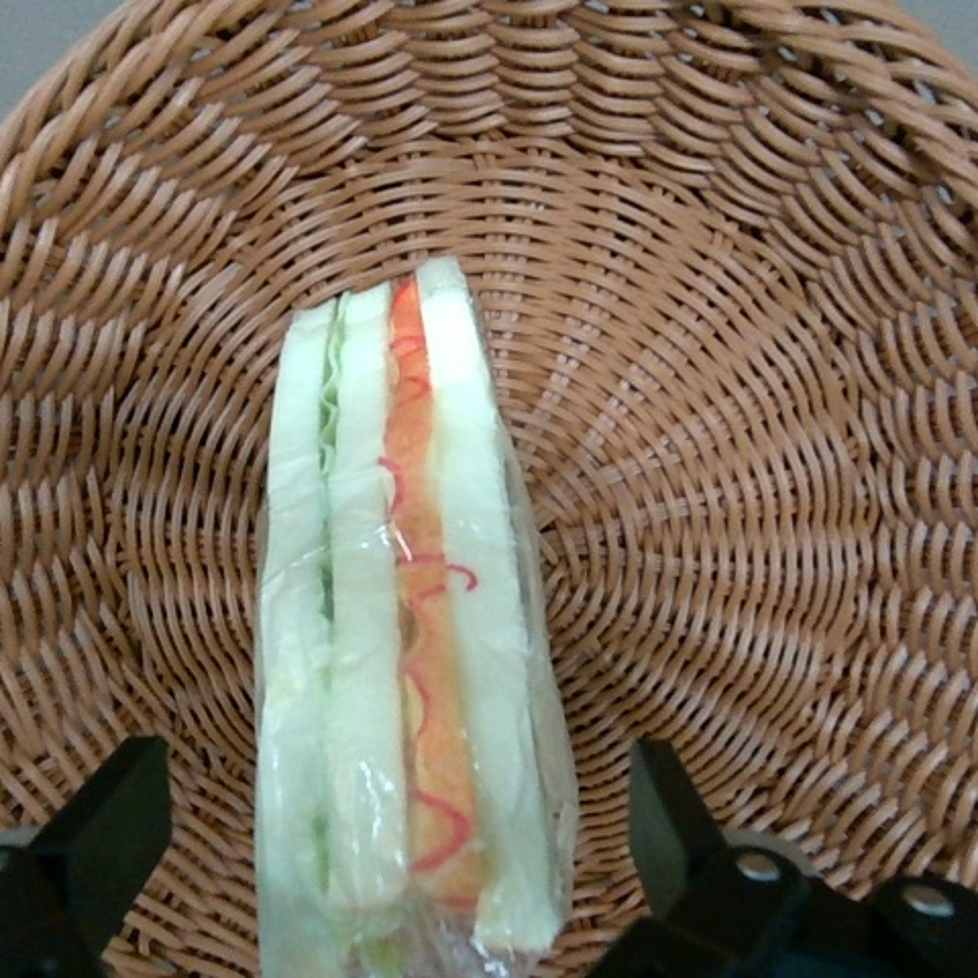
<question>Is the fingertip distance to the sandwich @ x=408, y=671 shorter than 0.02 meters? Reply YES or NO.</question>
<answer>NO</answer>
